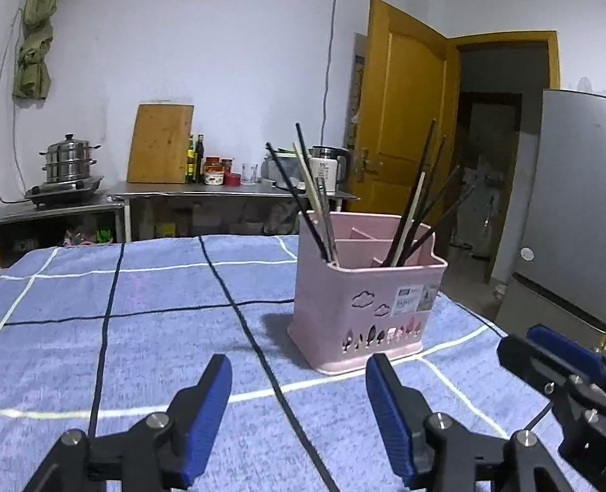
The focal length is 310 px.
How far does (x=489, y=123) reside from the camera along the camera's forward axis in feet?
9.449

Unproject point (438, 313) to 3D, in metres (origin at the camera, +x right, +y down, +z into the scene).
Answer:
(0.203, 0.097, 0.422)

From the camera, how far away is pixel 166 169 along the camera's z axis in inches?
57.69

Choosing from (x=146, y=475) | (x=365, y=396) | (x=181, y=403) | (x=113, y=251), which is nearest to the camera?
(x=146, y=475)

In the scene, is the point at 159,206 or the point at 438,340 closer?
the point at 438,340

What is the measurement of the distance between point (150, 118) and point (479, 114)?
3396mm

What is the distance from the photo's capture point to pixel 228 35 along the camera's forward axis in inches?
56.49

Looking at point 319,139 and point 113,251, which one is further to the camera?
point 319,139

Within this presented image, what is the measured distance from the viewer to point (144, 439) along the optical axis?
0.195ft

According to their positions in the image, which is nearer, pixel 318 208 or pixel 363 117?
pixel 318 208

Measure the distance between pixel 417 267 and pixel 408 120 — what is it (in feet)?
5.532

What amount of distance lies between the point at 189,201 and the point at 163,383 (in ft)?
4.707

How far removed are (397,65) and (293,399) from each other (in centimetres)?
184.7

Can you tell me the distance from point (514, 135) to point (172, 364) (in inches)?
132.02

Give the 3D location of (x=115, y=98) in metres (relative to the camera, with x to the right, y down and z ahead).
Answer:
(-0.984, -0.820, 1.289)

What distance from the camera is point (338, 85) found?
1.807 metres

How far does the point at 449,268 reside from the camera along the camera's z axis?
3.071 m

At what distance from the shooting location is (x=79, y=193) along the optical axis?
1006 mm

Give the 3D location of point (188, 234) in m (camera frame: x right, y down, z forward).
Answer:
(-0.609, -0.069, 1.574)

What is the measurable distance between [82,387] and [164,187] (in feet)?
4.254

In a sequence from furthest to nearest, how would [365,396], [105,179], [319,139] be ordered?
[319,139], [105,179], [365,396]

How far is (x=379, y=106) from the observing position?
156.6 centimetres

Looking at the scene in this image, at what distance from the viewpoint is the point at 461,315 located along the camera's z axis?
41.6cm
